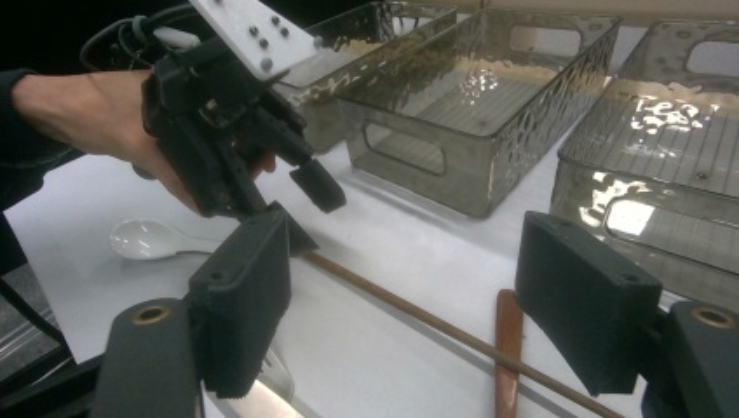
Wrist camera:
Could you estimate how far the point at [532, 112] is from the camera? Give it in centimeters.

27.9 cm

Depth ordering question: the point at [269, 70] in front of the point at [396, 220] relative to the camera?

yes

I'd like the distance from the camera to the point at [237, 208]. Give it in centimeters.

21.9 cm

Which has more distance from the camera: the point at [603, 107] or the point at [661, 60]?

the point at [661, 60]

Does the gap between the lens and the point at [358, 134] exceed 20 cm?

yes

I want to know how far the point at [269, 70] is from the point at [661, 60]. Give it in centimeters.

38.5 cm

